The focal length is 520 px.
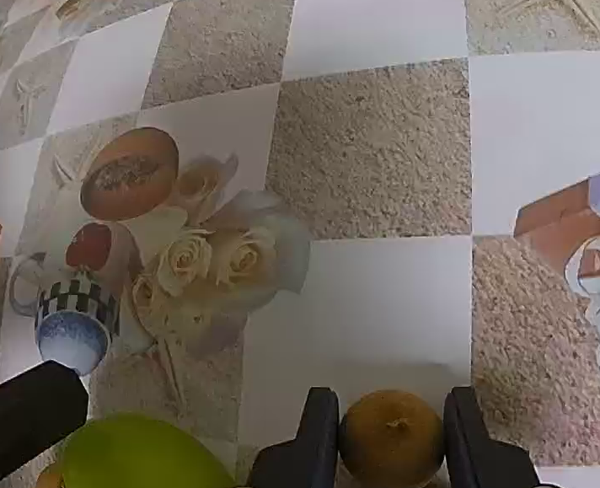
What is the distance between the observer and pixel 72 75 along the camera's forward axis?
24.5 centimetres

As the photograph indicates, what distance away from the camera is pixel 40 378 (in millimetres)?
118

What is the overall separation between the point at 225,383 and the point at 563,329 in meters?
0.098

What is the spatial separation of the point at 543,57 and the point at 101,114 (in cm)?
18.5

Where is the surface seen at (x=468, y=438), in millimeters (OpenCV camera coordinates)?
(32, 38, 93)

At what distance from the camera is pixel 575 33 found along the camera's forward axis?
0.142 meters

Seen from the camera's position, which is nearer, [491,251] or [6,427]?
[6,427]

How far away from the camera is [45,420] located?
112 millimetres

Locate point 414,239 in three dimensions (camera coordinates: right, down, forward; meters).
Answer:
(0.032, -0.001, 0.142)

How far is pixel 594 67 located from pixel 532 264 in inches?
2.72

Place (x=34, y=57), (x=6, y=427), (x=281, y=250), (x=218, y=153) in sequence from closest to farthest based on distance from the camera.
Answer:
1. (x=6, y=427)
2. (x=281, y=250)
3. (x=218, y=153)
4. (x=34, y=57)

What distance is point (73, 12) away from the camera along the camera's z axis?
27.6 cm

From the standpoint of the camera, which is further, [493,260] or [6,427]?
[493,260]

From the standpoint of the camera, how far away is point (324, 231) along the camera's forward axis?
0.509 feet

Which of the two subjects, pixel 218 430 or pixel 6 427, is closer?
pixel 6 427

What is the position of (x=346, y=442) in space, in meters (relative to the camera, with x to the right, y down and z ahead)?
(0.010, 0.046, 0.113)

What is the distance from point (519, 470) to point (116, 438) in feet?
0.335

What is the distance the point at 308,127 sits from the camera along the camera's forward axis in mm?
171

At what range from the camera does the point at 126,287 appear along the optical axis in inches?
7.12

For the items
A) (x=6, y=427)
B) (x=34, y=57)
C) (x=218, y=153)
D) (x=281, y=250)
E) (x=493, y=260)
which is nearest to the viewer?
(x=6, y=427)

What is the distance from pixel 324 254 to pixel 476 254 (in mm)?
44

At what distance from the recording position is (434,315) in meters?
0.133
